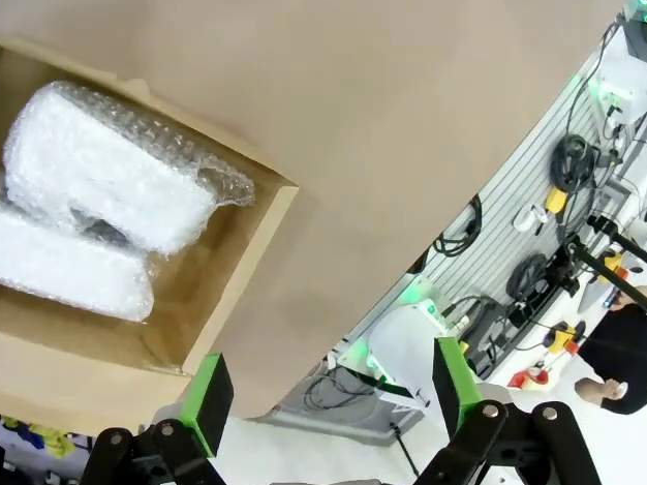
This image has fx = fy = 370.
### So how far away from us is the surface at (205, 340) in this picture?
~27 centimetres

### So how far away from us is the surface at (254, 262) in this picture?
~26 centimetres

### So how far away from us is the surface at (445, 25) in this picture?
~32 centimetres

